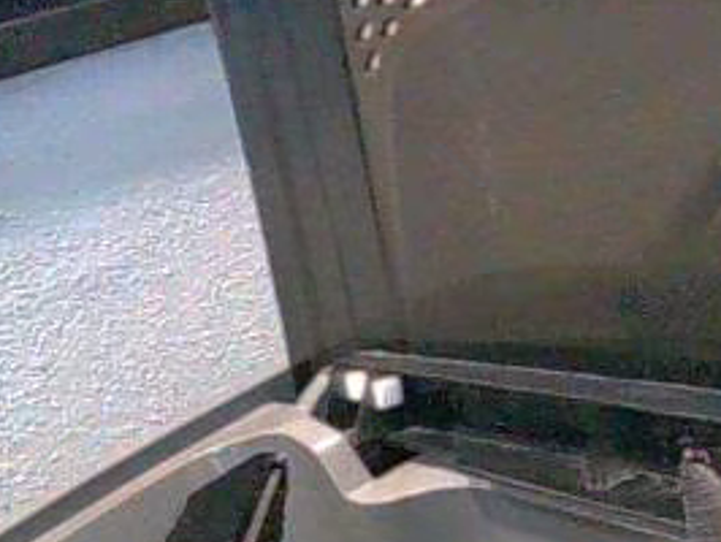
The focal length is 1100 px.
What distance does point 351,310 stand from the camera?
1.331 feet

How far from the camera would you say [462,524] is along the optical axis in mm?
346

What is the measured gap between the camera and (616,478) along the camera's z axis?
0.30 meters

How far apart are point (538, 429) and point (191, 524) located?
0.808ft

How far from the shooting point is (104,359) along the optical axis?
55.1cm

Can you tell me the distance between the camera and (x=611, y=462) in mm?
304

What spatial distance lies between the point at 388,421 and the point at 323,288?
2.33 inches

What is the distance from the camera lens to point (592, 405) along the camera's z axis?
298 mm

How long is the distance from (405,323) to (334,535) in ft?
0.27

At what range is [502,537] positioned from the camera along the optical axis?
0.34 metres

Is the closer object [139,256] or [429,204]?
[429,204]

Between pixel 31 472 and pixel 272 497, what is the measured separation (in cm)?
46.7

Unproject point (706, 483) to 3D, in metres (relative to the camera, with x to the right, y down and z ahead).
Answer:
(0.034, 0.021, 0.106)

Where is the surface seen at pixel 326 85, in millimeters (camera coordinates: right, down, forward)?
(-12, -63, 384)

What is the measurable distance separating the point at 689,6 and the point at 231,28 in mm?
164

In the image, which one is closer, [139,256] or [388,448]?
[388,448]

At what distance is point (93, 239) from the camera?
545 mm

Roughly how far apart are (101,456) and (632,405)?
0.34 m

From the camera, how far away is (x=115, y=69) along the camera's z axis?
54.4 cm

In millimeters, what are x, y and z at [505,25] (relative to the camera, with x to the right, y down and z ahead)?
(41, -70, 320)
